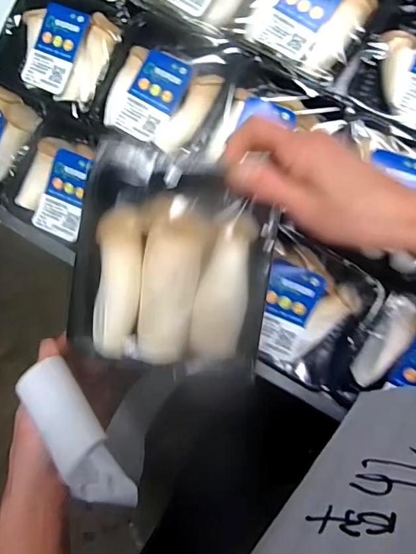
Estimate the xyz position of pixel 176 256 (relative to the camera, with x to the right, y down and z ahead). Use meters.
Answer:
(-0.023, -0.016, 0.300)

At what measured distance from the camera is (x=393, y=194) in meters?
0.263

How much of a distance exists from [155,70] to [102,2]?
0.380ft

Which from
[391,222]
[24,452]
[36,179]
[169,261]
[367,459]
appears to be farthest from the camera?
[36,179]

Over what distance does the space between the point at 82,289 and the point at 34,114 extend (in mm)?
326

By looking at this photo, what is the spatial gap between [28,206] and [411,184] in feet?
1.427

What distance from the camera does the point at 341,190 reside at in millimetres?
261

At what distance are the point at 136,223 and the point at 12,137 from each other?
317 millimetres

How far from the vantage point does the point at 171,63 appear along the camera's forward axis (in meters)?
0.471

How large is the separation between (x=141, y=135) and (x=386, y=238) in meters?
0.313

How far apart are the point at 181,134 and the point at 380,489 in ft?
1.273

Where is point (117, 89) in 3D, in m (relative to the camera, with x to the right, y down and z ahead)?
(-0.108, -0.225, 0.487)

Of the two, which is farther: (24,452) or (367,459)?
(24,452)

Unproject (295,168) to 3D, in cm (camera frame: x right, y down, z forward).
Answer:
(5.4, -6.8, 26.5)

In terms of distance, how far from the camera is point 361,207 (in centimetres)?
26.4

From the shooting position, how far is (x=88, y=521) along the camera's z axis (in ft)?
5.081

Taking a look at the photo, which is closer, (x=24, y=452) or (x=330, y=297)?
(x=24, y=452)

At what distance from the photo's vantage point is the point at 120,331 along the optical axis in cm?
31.7

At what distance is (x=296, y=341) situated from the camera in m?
0.480

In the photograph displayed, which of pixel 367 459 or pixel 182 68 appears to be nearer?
pixel 367 459

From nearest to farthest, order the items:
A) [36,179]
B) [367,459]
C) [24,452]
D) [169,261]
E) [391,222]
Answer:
[367,459] → [391,222] → [169,261] → [24,452] → [36,179]

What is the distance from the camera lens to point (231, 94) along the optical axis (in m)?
0.468

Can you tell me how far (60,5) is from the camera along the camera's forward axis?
0.475 meters
